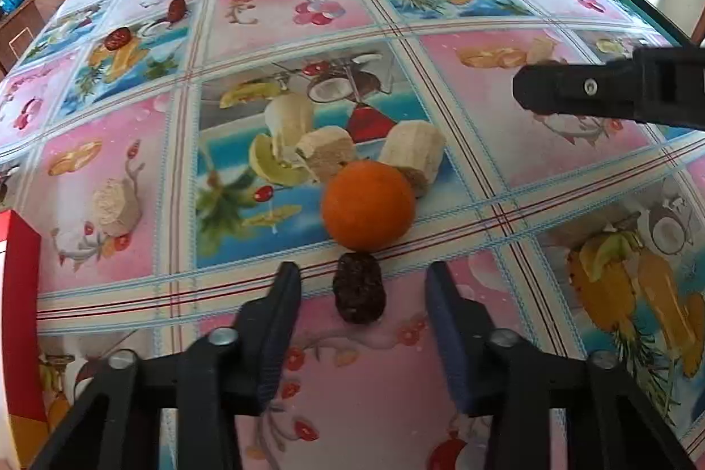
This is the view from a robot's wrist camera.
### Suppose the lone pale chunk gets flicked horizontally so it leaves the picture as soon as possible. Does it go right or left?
left

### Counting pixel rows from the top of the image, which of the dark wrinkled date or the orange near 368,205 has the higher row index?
the dark wrinkled date

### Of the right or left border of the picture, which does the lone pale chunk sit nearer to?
left

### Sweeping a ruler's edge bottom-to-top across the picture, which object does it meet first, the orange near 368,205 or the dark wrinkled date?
the dark wrinkled date

